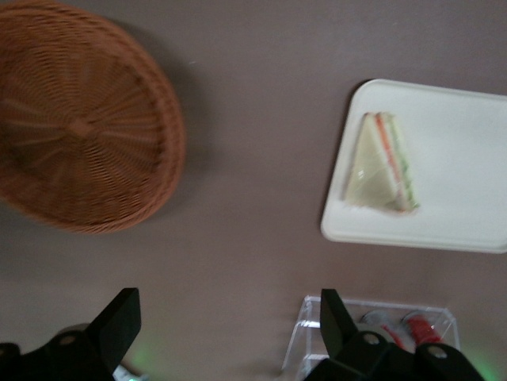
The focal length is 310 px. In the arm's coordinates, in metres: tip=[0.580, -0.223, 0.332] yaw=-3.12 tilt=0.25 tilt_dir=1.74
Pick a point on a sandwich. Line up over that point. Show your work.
Sandwich: at (381, 163)
Going straight down, the gripper lands at: (237, 141)
Offset right in the image ≈ 0.212 m
Offset up in the image ≈ -0.030 m
Image right, in the arm's axes = (cos(yaw), sin(yaw)) = (cos(-3.12), sin(-3.12)) = (-1.000, -0.022)
Image up, in the arm's axes = (-sin(yaw), cos(yaw)) = (0.022, -1.000)
Move = offset right × image right + offset up × image up = 0.212 × (-1.000, -0.022) + (-0.030) × (0.022, -1.000) = (-0.213, 0.025) m
Goal = tip + move = (0.580, -0.223) + (-0.213, 0.025) = (0.367, -0.198) m
Distance to move = √((-0.213)² + 0.025²) = 0.214 m
Lined up before moving (within 0.02 m)? 0.214 ≥ 0.02, so no
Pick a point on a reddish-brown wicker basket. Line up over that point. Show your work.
Reddish-brown wicker basket: at (79, 128)
Going straight down, the gripper lands at: (237, 141)
Offset right in the image ≈ -0.220 m
Offset up in the image ≈ 0.027 m
Image right, in the arm's axes = (cos(yaw), sin(yaw)) = (cos(-3.12), sin(-3.12)) = (-1.000, -0.022)
Image up, in the arm's axes = (-sin(yaw), cos(yaw)) = (0.022, -1.000)
Move = offset right × image right + offset up × image up = -0.220 × (-1.000, -0.022) + 0.027 × (0.022, -1.000) = (0.221, -0.022) m
Goal = tip + move = (0.580, -0.223) + (0.221, -0.022) = (0.801, -0.245) m
Distance to move = √(0.221² + (-0.022)²) = 0.222 m
Lined up before moving (within 0.02 m)? 0.222 ≥ 0.02, so no
